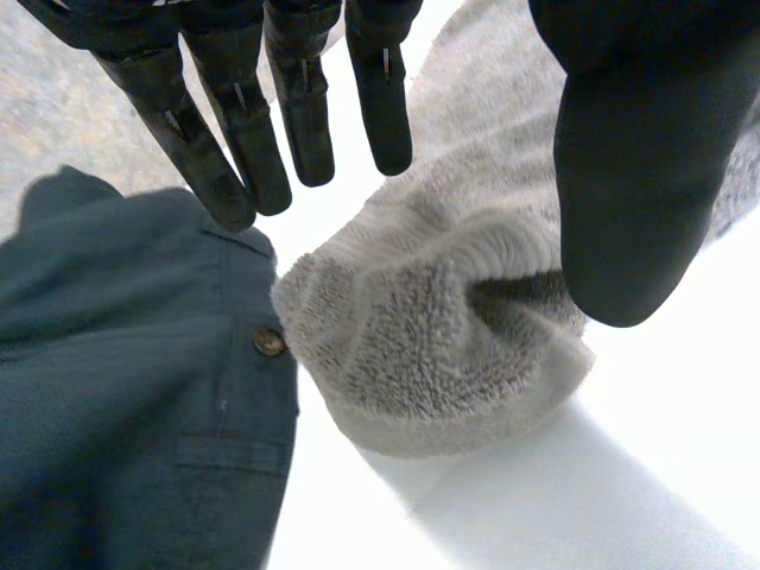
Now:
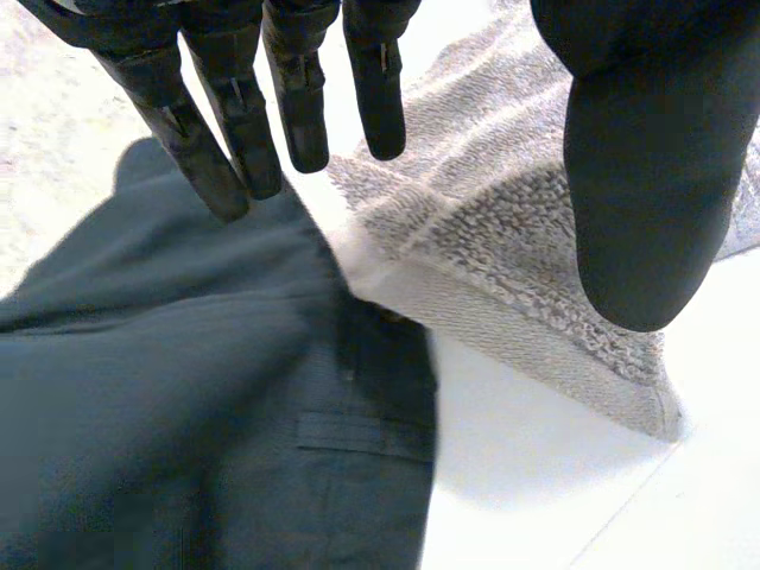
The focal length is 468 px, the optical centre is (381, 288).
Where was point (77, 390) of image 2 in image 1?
out of view
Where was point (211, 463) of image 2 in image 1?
[100, 480]
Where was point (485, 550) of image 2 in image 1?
[315, 542]
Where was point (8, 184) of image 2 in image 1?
out of view
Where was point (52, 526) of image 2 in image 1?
out of view
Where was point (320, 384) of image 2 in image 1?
[198, 412]
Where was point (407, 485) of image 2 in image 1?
[265, 492]
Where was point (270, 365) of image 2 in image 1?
[155, 398]
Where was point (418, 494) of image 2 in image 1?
[273, 500]
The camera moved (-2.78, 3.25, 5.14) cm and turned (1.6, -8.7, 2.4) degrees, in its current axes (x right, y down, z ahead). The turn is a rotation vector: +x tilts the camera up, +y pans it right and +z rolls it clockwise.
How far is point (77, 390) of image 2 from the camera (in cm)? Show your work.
Same point in image 1: out of view, so can't triangulate
Estimated depth ≈ 15.6 cm
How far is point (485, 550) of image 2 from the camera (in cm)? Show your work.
Same point in image 1: (315, 542)
Lens distortion: small
With the camera's turn undone = (315, 542) rotated by (-1.6, 8.7, -2.4) degrees = (397, 558)
Shift in x = 397 - 485 = -88 px
Pixels from centre = 397 - 381 = 16 px
Depth = (focal length * move right - pixels from centre * move ahead) / shift = (468 * (-2.78) - 16 * 5.14) / (-88) = (-1301.04 - 82.24) / (-88) = -1383.28 / (-88) = 15.7 cm
